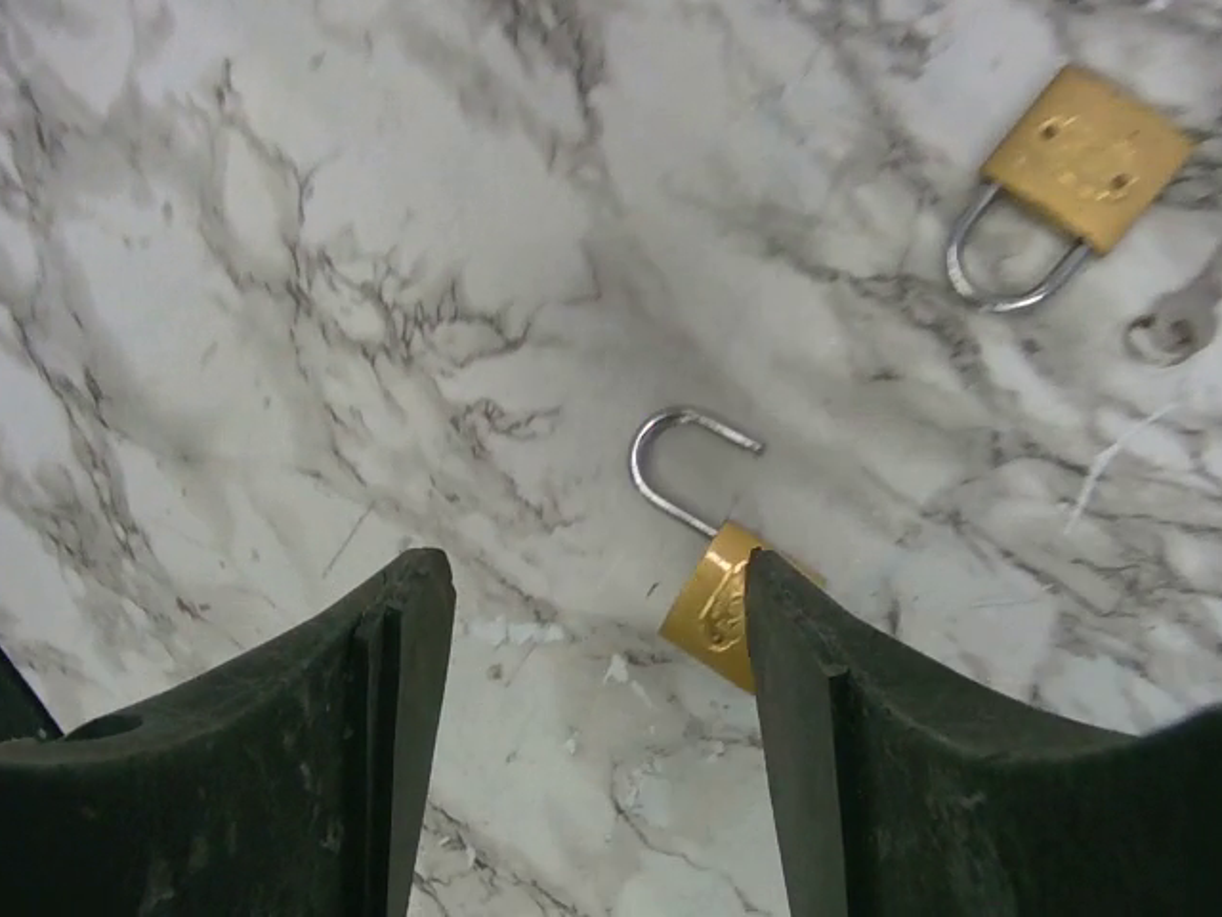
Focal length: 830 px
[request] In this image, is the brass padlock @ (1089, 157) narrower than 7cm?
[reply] yes
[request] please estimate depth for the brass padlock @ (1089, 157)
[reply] 19.5cm
